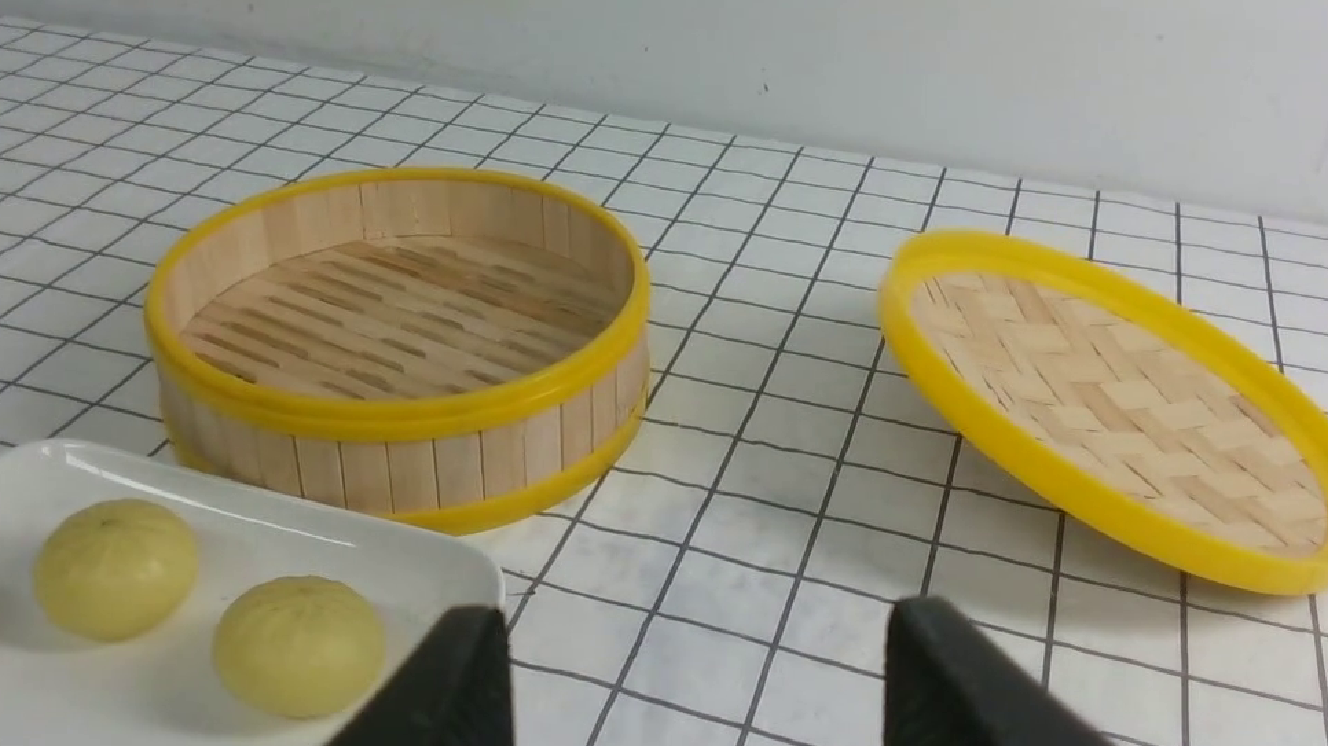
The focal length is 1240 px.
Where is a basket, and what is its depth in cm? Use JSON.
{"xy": [400, 309], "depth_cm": 61.1}
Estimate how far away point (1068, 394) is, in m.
0.56
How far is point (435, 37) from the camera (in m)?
0.92
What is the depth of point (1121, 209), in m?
0.78
